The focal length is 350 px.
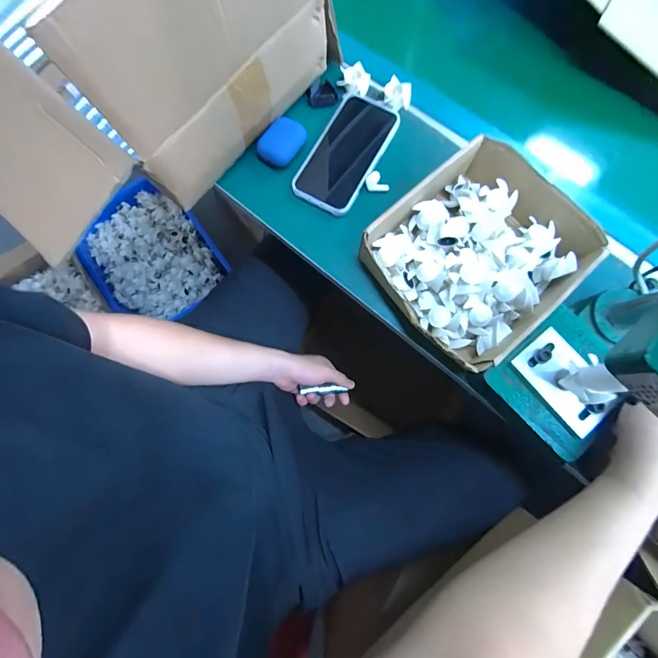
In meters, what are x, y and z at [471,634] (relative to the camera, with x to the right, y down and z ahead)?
(0.117, 0.249, 0.288)

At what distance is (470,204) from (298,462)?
1.377 feet

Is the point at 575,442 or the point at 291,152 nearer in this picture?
the point at 575,442

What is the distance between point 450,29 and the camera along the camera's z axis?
62.5 cm

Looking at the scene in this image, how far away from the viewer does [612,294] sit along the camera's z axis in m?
0.396

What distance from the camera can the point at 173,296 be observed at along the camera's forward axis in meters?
1.056

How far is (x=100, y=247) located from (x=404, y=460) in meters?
1.058

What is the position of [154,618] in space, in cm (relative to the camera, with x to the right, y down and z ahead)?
(-10.3, 17.1, 20.9)

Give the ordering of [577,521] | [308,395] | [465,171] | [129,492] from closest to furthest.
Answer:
1. [129,492]
2. [577,521]
3. [465,171]
4. [308,395]

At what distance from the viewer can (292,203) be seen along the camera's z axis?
1.520 feet

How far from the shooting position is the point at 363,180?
1.504 feet

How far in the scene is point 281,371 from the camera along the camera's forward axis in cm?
54.5

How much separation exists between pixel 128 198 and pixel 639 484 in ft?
4.378

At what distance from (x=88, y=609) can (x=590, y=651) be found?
462 millimetres

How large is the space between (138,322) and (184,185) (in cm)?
17.5

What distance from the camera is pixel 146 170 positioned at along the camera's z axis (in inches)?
14.25

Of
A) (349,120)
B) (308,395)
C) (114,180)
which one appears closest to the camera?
(114,180)

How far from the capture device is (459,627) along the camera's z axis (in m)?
0.295

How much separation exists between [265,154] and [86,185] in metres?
0.208

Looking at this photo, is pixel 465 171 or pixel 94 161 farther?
pixel 465 171

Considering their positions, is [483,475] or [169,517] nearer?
[169,517]

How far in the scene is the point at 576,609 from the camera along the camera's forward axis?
0.281 meters

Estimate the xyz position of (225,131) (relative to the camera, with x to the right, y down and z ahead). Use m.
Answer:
(-0.115, -0.219, 0.390)
